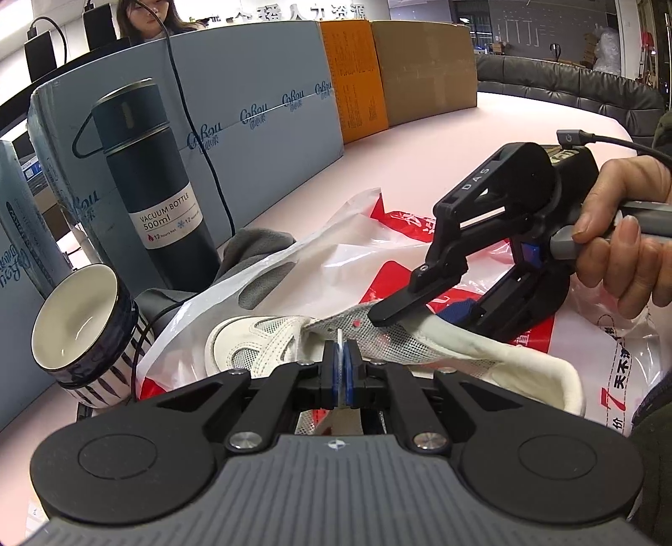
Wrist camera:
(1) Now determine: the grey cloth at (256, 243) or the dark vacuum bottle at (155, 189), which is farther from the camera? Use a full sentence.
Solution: Given the grey cloth at (256, 243) and the dark vacuum bottle at (155, 189), the farther one from the lens is the grey cloth.
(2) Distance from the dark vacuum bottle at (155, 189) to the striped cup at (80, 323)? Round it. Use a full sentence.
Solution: The direct distance between the striped cup at (80, 323) and the dark vacuum bottle at (155, 189) works out to 6 inches.
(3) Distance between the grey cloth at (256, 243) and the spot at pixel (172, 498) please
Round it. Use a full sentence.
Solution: Between the grey cloth at (256, 243) and the spot at pixel (172, 498), the distance is 10 inches.
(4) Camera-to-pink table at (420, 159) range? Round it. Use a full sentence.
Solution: From where the picture was taken, the pink table at (420, 159) is about 21 inches away.
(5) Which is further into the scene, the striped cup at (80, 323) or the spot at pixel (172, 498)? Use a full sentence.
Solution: Of the two, the striped cup at (80, 323) and the spot at pixel (172, 498), the farther is the striped cup at (80, 323).
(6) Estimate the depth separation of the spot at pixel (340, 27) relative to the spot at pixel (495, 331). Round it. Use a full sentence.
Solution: From the camera, the spot at pixel (340, 27) is more distant than the spot at pixel (495, 331) by 13 inches.
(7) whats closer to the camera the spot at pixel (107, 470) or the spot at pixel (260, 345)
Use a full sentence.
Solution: Between the spot at pixel (107, 470) and the spot at pixel (260, 345), the one that comes first in depth is the spot at pixel (107, 470).
